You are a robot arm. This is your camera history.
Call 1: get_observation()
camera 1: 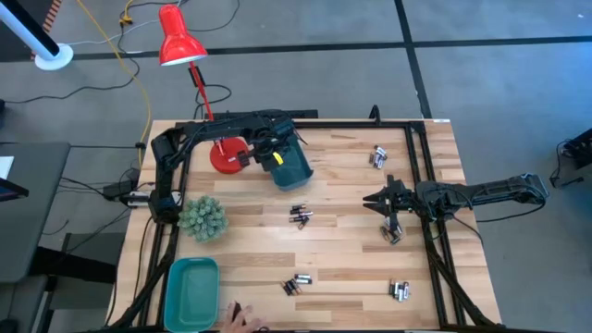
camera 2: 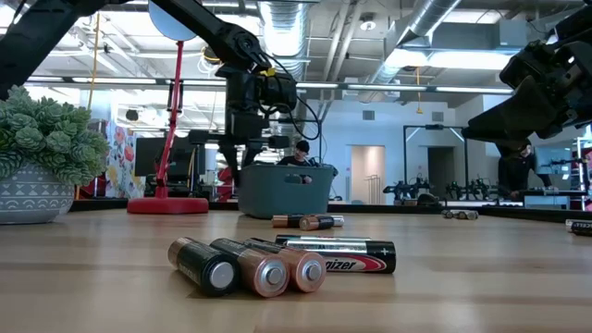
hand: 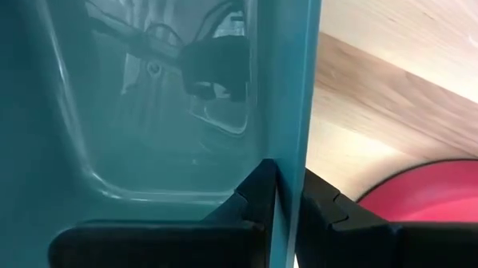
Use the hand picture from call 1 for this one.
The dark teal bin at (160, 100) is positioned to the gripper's left.
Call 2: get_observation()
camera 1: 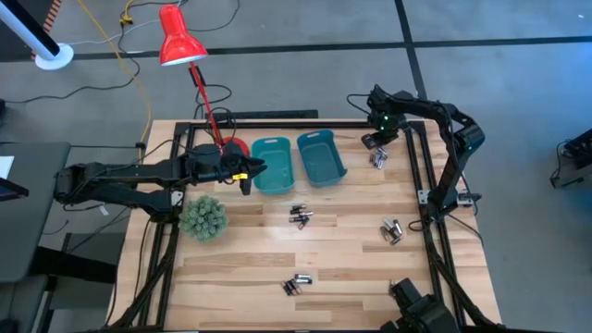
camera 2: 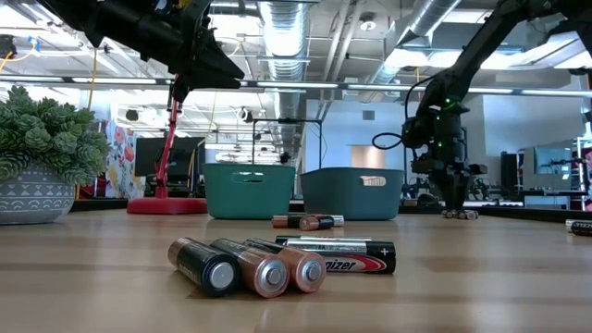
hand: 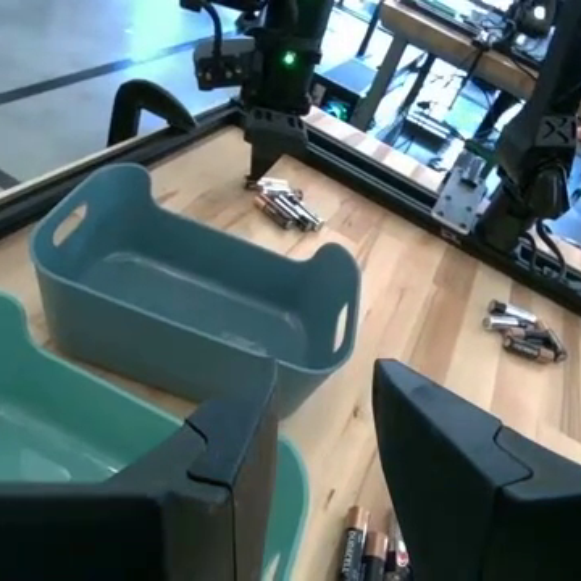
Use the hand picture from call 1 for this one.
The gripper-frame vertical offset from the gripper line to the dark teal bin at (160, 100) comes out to 0.8 inches up.
